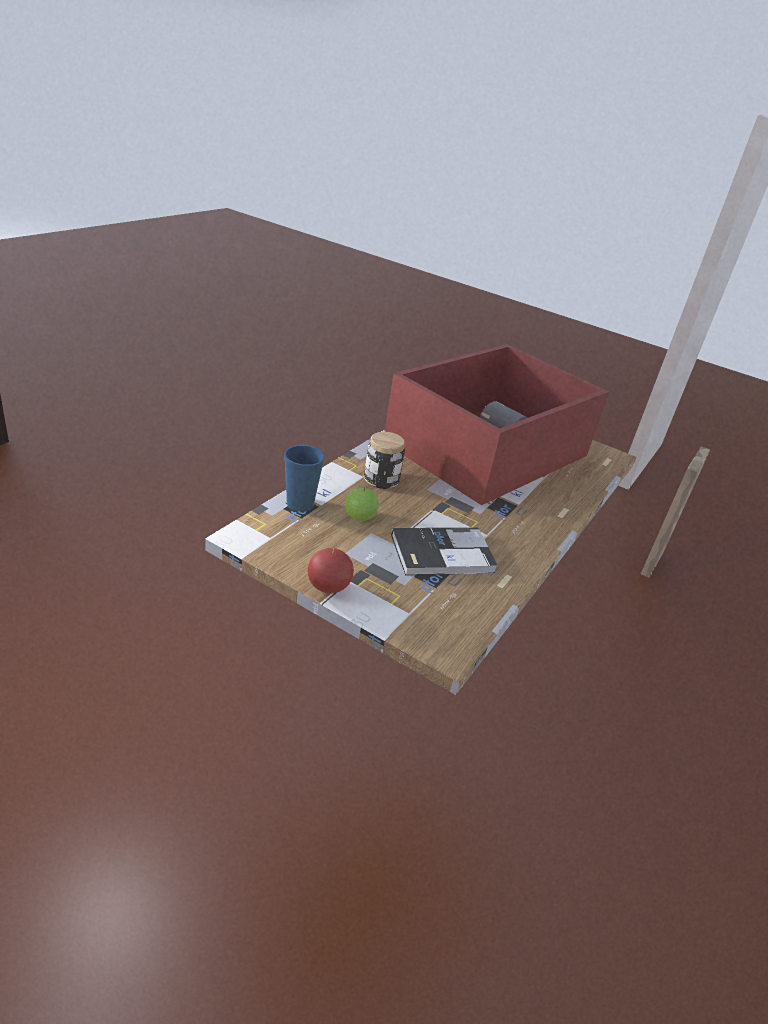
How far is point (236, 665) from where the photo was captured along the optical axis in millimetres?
2152

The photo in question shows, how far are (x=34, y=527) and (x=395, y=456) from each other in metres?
1.714

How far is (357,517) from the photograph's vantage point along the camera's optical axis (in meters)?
1.333

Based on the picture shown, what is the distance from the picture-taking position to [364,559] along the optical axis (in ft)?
4.141

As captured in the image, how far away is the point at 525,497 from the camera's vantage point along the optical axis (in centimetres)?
151.3

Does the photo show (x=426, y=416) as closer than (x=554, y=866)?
Yes

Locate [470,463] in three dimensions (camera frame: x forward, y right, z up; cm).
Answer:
(144.9, 17.7, 9.9)

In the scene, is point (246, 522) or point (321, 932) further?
point (321, 932)

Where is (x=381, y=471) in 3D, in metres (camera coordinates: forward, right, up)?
(1.433, -0.005, 0.082)

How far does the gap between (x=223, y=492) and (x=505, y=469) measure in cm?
169.9

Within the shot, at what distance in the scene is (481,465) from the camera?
142.9cm

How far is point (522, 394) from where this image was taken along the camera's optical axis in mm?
1778

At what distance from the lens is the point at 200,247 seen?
5651mm

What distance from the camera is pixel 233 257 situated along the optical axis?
5554 mm

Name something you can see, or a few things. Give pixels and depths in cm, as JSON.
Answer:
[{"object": "book", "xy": [443, 551], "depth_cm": 128.5}, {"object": "cup", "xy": [302, 476], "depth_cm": 130.0}]

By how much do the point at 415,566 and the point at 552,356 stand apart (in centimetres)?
382.1

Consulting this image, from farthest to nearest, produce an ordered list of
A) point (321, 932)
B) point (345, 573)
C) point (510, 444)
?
point (321, 932)
point (510, 444)
point (345, 573)

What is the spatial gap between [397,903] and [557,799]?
0.539 metres
